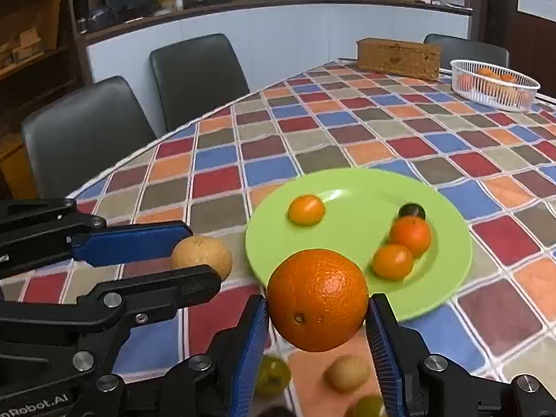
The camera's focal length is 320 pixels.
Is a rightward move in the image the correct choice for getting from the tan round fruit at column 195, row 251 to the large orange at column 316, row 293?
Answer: yes
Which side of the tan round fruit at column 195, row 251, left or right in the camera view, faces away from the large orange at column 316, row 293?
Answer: left
